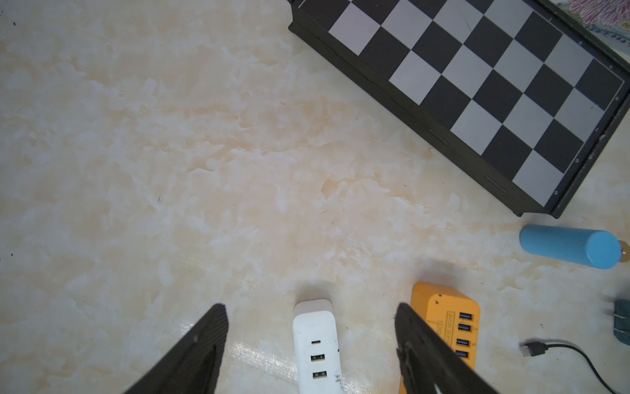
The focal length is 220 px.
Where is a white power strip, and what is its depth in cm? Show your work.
Location: (313, 320)
Edge pixels: (295, 350), (338, 345)
Apparent span = sqrt((338 - 295)^2 + (350 - 345)^2) = 43 px
Physical span: about 3.8 cm
Depth = focal length * physical span / apparent span = 220 * 3.8 / 43 = 19.4 cm
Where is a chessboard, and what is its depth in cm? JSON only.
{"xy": [497, 78], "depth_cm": 20.6}
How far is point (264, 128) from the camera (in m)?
0.237
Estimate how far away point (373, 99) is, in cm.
24.1
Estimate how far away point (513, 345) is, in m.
0.228
